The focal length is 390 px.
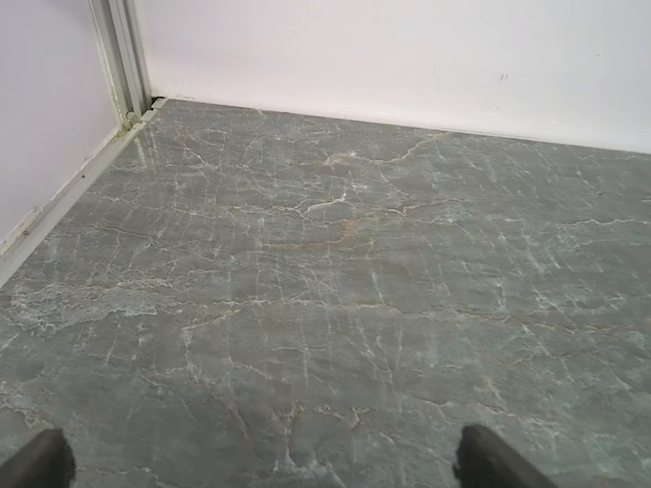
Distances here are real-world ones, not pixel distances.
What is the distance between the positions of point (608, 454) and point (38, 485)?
241 millimetres

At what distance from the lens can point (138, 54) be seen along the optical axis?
1.344 ft

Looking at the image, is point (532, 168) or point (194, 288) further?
point (532, 168)

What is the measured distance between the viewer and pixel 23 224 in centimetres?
29.2

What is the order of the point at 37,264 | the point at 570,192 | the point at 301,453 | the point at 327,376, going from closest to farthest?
1. the point at 301,453
2. the point at 327,376
3. the point at 37,264
4. the point at 570,192

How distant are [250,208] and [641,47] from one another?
36.6 cm

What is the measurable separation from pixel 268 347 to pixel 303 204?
127 millimetres

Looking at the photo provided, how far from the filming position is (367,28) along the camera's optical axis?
0.389 meters

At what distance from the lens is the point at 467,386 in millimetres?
229

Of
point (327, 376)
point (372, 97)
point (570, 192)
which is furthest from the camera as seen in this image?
point (372, 97)

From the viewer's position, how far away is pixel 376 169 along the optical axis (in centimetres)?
35.9

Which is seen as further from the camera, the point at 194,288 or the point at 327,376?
the point at 194,288

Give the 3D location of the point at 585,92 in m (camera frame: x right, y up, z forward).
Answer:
(0.239, 0.136, 0.416)

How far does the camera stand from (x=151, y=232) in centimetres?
27.9

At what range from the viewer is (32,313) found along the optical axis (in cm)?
21.9

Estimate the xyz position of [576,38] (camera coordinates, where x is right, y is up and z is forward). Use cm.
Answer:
(21.8, 17.3, 38.8)

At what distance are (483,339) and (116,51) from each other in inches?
16.66

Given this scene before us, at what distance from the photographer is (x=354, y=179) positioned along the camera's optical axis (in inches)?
13.61

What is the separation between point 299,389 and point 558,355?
0.148 meters

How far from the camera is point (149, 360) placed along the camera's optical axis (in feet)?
0.693

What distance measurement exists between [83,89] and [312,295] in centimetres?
30.3

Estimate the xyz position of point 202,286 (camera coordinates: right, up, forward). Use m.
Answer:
(-0.083, -0.027, 0.250)

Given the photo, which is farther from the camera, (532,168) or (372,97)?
(372,97)
